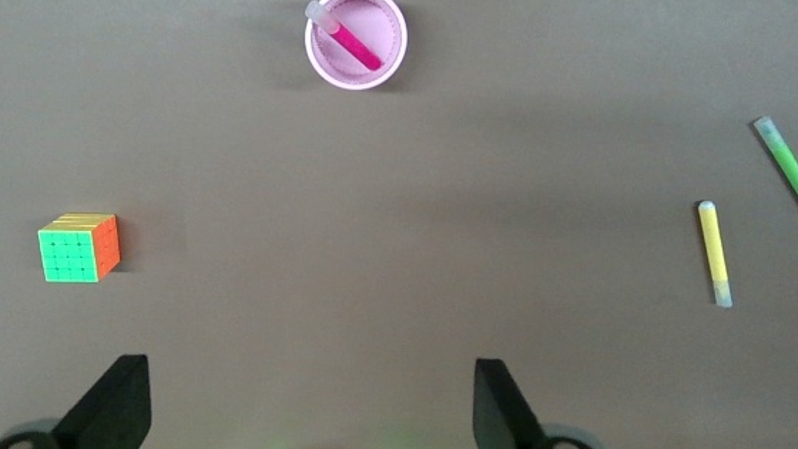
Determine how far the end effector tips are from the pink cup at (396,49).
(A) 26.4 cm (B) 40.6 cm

B

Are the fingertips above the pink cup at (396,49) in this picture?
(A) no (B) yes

A

